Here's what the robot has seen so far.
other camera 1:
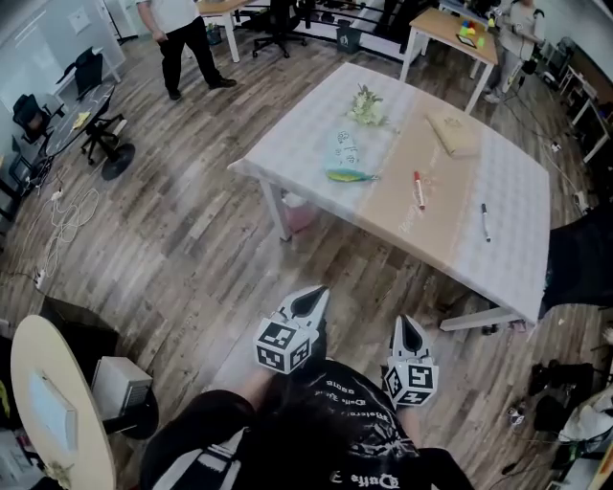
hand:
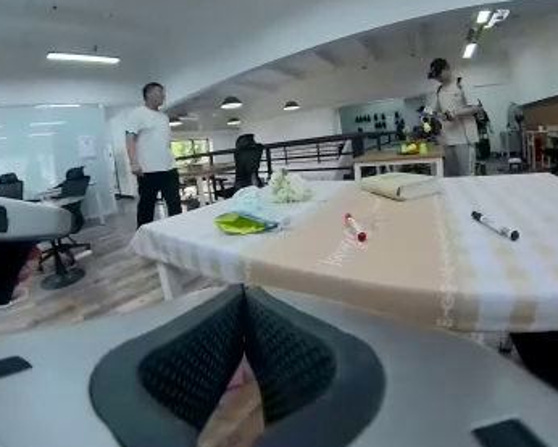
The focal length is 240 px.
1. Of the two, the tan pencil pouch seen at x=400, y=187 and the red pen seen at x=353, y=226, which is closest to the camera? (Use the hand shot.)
the red pen
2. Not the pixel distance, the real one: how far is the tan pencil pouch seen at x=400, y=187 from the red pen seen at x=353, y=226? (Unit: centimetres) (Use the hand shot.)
28.4 centimetres
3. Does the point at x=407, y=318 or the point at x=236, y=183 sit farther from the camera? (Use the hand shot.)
the point at x=236, y=183
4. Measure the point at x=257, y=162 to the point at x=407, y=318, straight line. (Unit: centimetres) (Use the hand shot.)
289.2 centimetres
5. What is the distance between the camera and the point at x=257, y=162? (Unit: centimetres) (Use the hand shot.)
303.9 centimetres
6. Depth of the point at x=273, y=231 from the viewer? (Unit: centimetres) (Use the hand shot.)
59.1 centimetres
